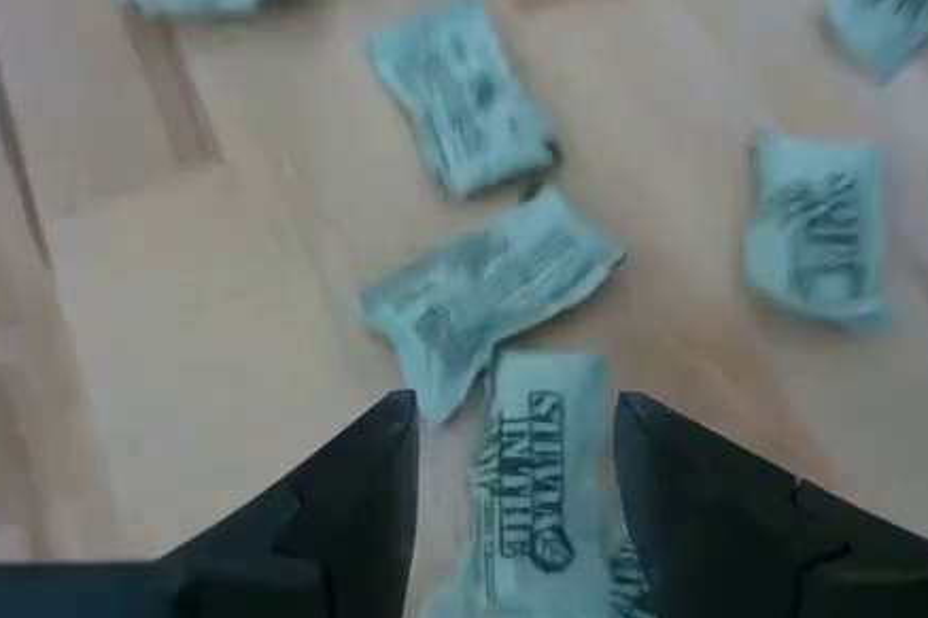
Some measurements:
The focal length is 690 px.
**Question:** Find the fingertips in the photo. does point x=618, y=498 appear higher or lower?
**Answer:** lower

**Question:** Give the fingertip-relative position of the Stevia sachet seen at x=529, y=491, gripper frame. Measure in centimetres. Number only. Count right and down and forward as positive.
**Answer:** (+0.3, +2.0, +1.1)

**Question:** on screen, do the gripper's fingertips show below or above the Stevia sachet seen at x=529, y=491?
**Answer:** above

